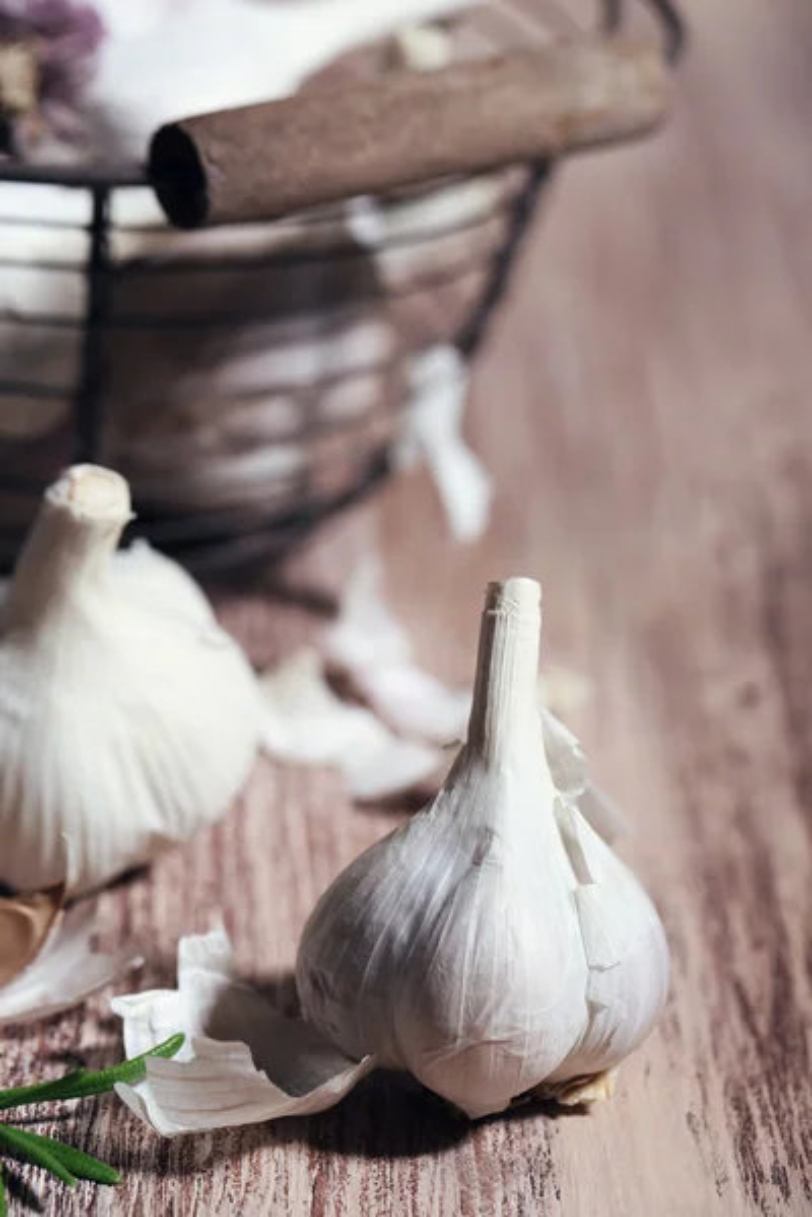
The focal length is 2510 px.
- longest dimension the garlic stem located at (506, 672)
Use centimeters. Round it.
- 3cm.
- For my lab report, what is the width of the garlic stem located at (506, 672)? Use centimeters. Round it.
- 1cm.
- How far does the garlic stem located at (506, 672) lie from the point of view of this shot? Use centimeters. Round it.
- 39cm.
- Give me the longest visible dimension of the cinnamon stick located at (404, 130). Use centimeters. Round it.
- 9cm.
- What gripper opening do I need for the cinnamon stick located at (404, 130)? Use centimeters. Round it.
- 2cm.
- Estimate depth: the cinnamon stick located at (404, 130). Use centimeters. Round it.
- 44cm.
